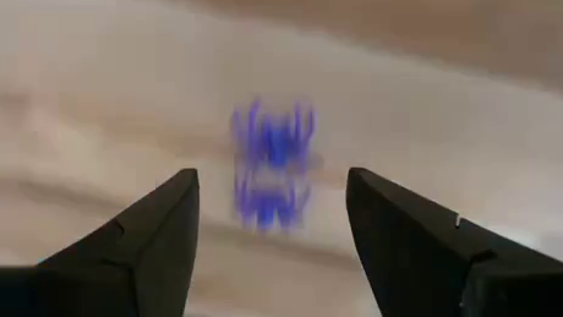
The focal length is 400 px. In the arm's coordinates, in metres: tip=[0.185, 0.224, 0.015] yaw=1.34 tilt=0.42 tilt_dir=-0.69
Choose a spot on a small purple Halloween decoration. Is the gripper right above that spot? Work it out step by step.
Small purple Halloween decoration: at (273, 138)
Where the gripper would land: (287, 139)
Error right in the image ≈ -0.004 m
Error up in the image ≈ 0.000 m
Image right, in the arm's axes = (cos(yaw), sin(yaw)) = (cos(1.34), sin(1.34)) = (0.229, 0.973)
Image up, in the arm's axes = (-sin(yaw), cos(yaw)) = (-0.973, 0.229)
Move = error right × image right + error up × image up = -0.004 × (0.229, 0.973) + 0.000 × (-0.973, 0.229) = (-0.001, -0.004) m
New position = tip + move = (0.185, 0.224) + (-0.001, -0.004) = (0.184, 0.220) m
Length of the move = √((-0.001)² + (-0.004)²) = 0.004 m
Lined up (within 0.02 m)? 0.004 < 0.02, so yes
